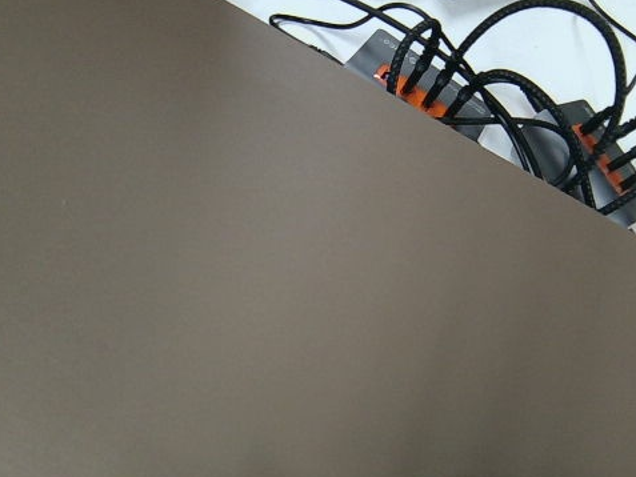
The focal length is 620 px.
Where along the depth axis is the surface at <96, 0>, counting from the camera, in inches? 11.9 in or so.
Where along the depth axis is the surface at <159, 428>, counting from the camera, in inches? 9.2 in or so.
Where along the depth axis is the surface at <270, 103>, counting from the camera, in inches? 12.1 in or so.
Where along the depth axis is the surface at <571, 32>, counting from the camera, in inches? 19.7 in or so.
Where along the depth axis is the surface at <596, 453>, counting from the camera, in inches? 10.9 in or so.
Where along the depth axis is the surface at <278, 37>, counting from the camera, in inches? 12.7 in or so.
